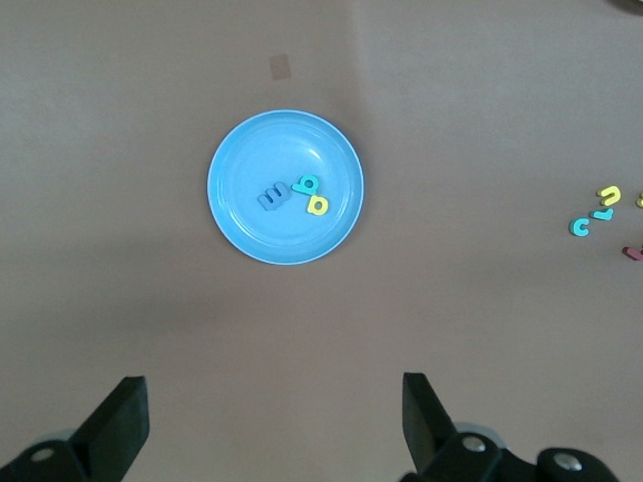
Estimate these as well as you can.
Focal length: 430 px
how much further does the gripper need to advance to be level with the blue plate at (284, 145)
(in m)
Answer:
Approximately 0.407m.
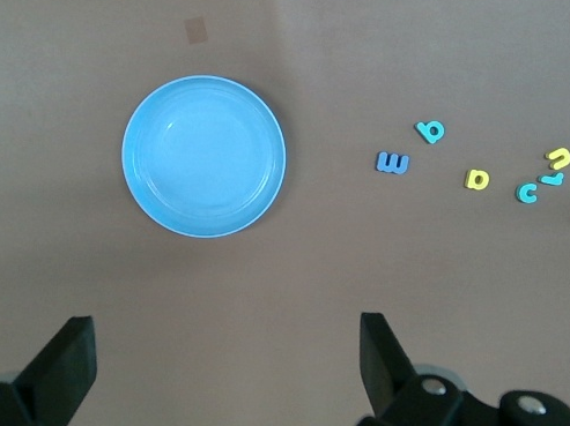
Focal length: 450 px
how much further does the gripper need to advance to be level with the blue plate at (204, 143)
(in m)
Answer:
Approximately 0.398m.
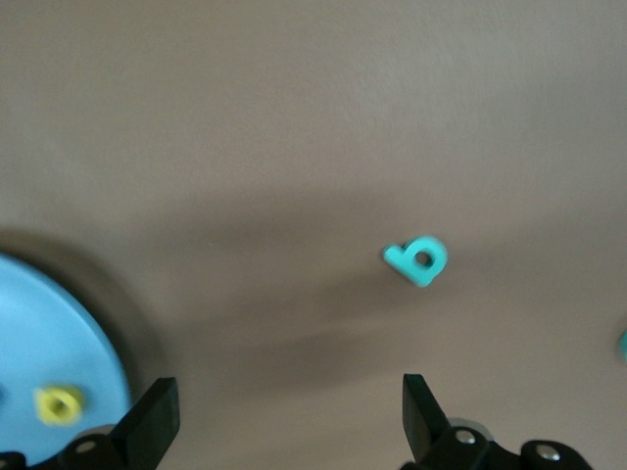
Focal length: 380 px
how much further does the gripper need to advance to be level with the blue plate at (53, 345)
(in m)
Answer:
Approximately 0.069m.
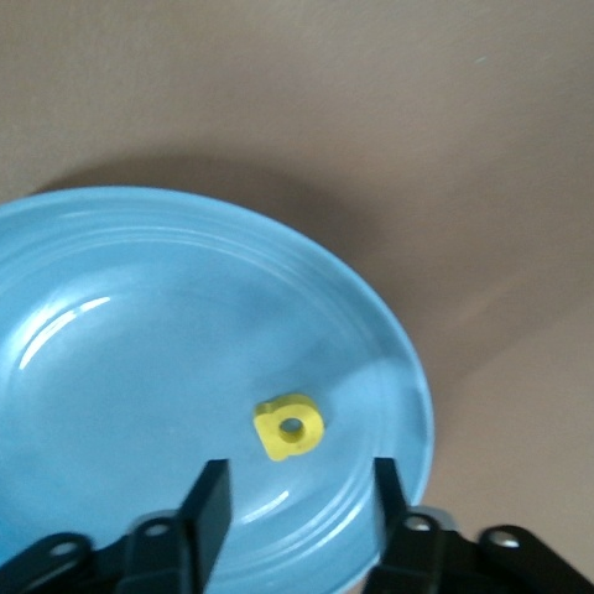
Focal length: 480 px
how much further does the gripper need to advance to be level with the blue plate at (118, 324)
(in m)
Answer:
Approximately 0.009m.
